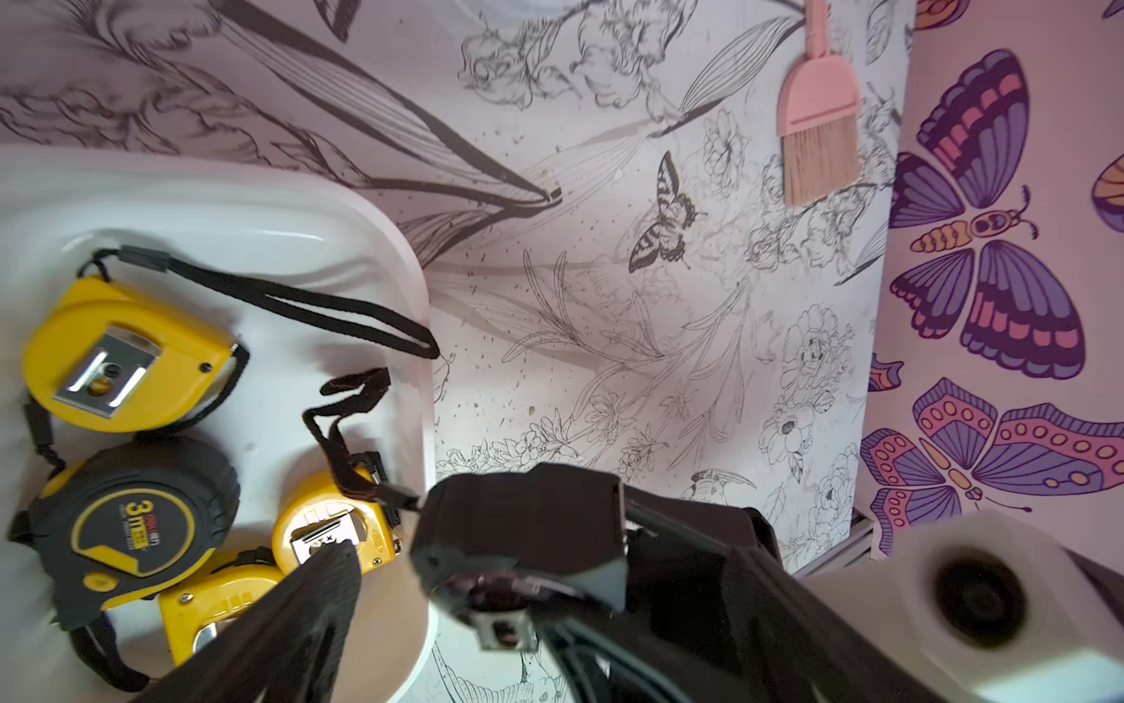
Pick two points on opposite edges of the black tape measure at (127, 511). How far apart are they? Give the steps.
True span ≈ 6.2 cm
Edge pixels: (98, 452), (165, 587)
Apparent span = √((165 - 98)² + (587 - 452)²) = 151 px
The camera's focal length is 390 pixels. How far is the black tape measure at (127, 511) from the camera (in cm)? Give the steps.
Distance from the camera = focal length × true span / apparent span = 390 × 6.2 / 151 = 16.0 cm
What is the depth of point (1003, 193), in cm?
41.6
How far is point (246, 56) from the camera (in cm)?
18.0
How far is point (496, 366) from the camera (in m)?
0.263
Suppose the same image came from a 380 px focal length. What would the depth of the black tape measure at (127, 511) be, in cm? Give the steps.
Distance from the camera = focal length × true span / apparent span = 380 × 6.2 / 151 = 15.6 cm
